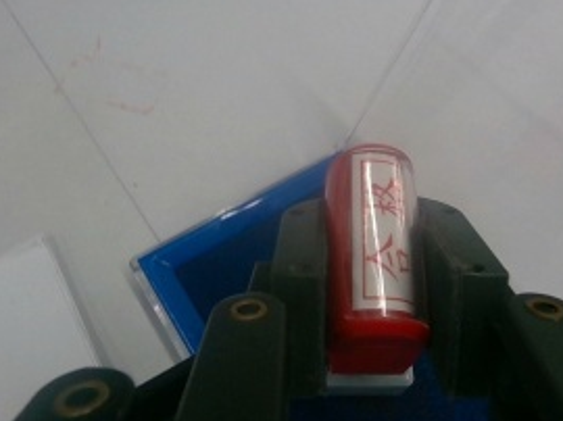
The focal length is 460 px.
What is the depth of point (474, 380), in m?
0.077
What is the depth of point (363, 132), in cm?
19.6
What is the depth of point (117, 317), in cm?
14.7
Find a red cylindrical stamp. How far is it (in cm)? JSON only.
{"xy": [376, 328], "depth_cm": 8.2}
